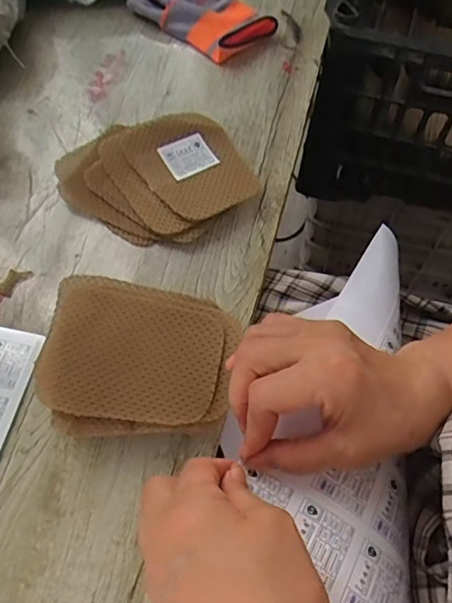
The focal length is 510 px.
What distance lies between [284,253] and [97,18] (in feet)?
1.904

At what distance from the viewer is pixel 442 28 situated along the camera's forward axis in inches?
30.62

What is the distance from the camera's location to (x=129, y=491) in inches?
14.69

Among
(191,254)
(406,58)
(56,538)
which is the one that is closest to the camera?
(56,538)

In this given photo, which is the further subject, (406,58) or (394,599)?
(406,58)

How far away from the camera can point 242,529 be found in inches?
8.67

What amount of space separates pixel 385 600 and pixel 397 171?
54.4 centimetres

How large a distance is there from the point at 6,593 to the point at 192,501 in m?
0.209

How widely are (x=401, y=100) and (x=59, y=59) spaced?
380 millimetres

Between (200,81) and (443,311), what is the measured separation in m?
0.336

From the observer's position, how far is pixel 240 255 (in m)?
0.449

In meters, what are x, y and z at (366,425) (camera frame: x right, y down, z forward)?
(0.073, 0.064, 0.262)

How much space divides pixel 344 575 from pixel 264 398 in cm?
10.5

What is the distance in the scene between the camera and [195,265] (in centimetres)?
44.9

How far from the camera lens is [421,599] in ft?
0.990

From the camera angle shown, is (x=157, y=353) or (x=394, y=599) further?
(x=157, y=353)

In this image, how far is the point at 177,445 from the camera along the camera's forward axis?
15.10 inches

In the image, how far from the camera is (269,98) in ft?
1.719

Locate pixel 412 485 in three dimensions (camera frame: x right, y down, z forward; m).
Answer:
(0.125, 0.123, 0.337)

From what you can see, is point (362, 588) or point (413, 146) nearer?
point (362, 588)

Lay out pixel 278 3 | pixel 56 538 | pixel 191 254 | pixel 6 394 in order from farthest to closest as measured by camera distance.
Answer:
pixel 278 3, pixel 191 254, pixel 6 394, pixel 56 538

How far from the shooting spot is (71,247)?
468 mm

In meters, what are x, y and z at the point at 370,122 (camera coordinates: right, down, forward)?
(0.176, -0.218, 0.621)
